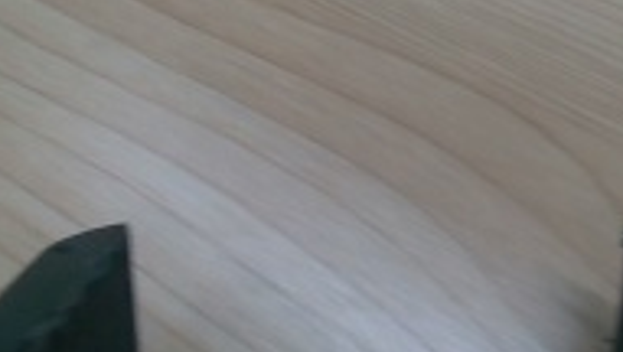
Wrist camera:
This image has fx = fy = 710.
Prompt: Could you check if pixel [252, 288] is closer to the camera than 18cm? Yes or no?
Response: yes

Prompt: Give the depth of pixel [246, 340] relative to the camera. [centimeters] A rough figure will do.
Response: 11cm

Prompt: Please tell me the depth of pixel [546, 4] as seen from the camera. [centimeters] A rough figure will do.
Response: 14cm

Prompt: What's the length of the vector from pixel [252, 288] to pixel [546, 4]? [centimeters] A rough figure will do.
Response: 8cm

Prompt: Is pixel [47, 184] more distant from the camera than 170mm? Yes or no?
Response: no

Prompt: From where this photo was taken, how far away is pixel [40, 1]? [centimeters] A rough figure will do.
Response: 15cm

